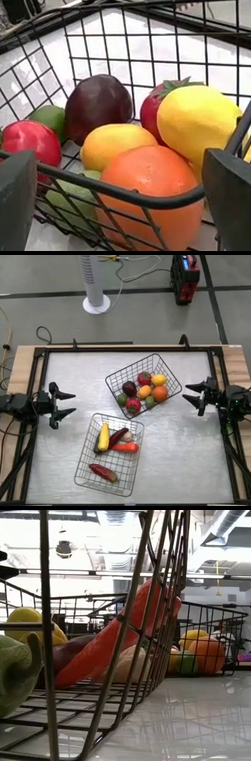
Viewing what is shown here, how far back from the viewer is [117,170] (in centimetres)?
24.1

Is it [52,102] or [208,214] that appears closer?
[208,214]

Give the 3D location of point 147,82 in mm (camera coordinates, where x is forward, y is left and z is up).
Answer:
(487, -29, 59)

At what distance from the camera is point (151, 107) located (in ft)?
1.030

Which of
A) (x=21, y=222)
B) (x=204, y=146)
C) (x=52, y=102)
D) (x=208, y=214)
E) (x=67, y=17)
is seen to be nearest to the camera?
(x=21, y=222)

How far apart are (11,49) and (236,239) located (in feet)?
2.464

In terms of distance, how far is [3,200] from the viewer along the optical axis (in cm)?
7.5

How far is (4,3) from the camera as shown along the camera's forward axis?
1.176 meters

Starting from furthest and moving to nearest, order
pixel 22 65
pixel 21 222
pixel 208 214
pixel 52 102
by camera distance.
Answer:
pixel 22 65, pixel 52 102, pixel 208 214, pixel 21 222

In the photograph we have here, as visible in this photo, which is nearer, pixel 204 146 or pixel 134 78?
pixel 204 146

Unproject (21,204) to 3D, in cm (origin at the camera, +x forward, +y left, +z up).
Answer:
(8.7, 2.6, -2.0)

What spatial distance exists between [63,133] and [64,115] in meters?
0.021

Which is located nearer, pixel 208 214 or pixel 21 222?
pixel 21 222

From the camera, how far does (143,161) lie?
0.240 m

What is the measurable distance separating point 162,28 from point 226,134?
441mm

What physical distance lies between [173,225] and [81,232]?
0.098 m

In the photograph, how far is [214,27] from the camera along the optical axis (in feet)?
1.801

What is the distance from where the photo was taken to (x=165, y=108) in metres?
0.254

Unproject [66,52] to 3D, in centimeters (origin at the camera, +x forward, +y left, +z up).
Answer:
(65.7, 11.4, 14.0)

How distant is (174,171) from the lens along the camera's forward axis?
235 mm

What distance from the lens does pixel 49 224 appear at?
1.036 ft

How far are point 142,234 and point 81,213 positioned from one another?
46 mm

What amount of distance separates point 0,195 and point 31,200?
2.5 centimetres
